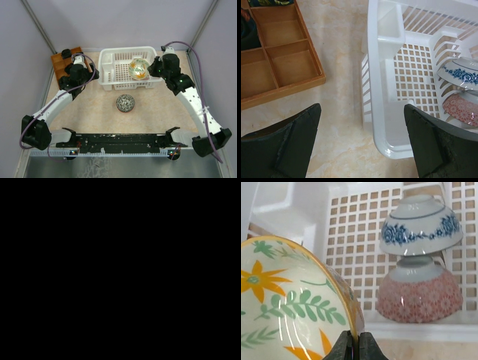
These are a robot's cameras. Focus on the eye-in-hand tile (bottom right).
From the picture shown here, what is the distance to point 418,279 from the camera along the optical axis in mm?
330

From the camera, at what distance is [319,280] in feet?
0.63

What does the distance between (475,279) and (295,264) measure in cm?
30.1

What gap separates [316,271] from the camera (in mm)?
188

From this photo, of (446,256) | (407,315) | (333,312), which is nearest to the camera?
(333,312)

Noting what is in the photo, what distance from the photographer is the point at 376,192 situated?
50.3cm

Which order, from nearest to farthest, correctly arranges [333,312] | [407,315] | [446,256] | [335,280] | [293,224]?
1. [335,280]
2. [333,312]
3. [407,315]
4. [446,256]
5. [293,224]

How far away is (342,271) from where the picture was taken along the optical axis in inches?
19.02

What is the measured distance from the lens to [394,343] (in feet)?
1.39

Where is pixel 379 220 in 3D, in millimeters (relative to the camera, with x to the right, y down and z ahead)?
(35, -86, 484)

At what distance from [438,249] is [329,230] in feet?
0.78

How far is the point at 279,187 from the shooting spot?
1.609ft

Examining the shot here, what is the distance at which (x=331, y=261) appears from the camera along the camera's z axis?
19.64 inches

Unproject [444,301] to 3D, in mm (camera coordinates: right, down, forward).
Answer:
(100, 36, 322)

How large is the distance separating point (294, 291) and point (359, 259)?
0.929 feet

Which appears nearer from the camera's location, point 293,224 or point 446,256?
point 446,256

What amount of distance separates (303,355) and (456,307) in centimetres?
21.1

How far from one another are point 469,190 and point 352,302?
0.36m

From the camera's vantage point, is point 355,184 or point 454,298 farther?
point 355,184

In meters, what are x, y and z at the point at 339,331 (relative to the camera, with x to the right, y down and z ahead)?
(-0.014, 0.042, 0.189)

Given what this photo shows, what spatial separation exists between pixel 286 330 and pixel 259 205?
0.33 m

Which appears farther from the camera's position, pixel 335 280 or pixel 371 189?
pixel 371 189

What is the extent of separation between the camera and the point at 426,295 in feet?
1.05
